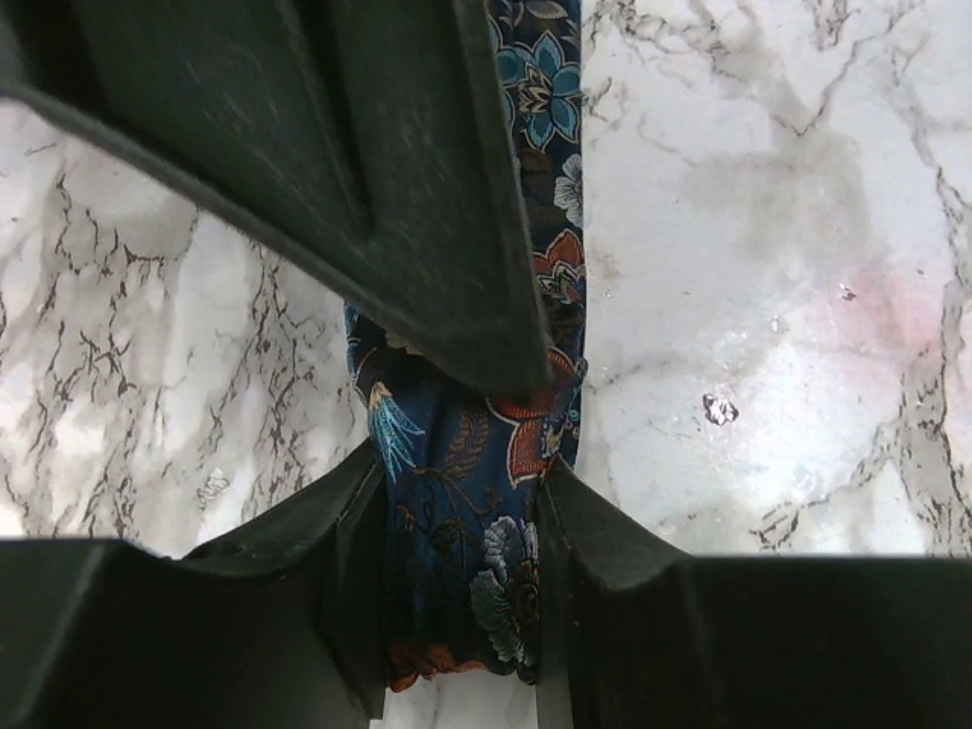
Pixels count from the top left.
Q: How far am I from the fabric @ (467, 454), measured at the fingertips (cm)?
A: About 4.3 centimetres.
